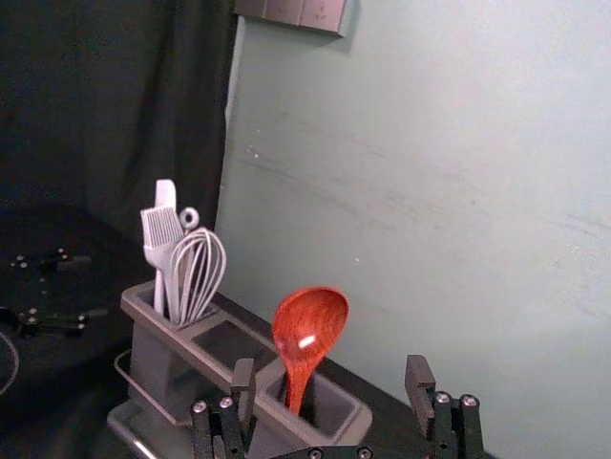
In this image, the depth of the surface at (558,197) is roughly 63.7cm.
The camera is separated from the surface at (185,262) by 32.2cm.
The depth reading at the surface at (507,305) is 71.3cm.
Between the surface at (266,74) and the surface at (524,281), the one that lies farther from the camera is the surface at (266,74).
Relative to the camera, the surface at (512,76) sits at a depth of 63.3cm.
